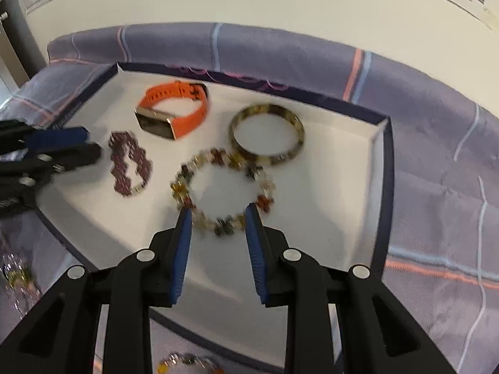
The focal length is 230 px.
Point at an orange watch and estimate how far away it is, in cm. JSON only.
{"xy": [164, 125], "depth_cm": 18.4}
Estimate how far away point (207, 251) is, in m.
0.138
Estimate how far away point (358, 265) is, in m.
0.067
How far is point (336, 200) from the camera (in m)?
0.145
